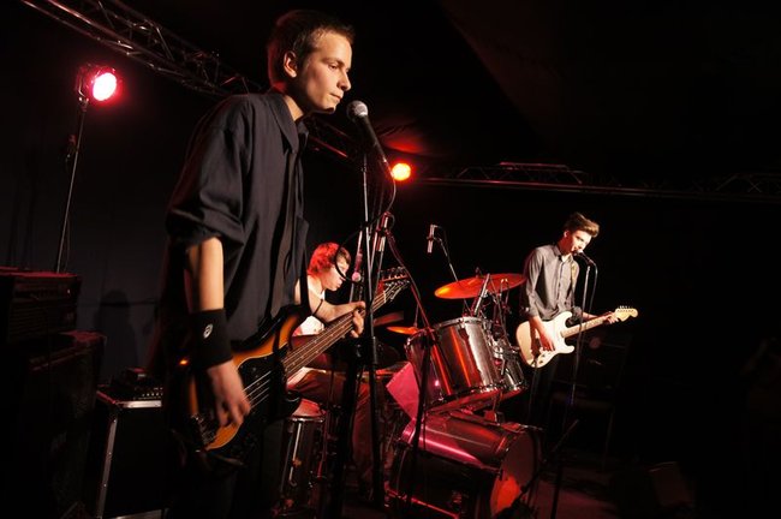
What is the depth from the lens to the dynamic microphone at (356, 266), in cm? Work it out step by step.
Edges: (357, 251), (356, 283)
Physical size across the view ≈ 17.4 cm
Size in the image = sqrt((357 - 356)^2 + (283 - 251)^2) = 32 px
Focal length ≈ 540 px
Depth = focal length * physical size / size in the image = 540 * 17.4 / 32 = 293.6 cm
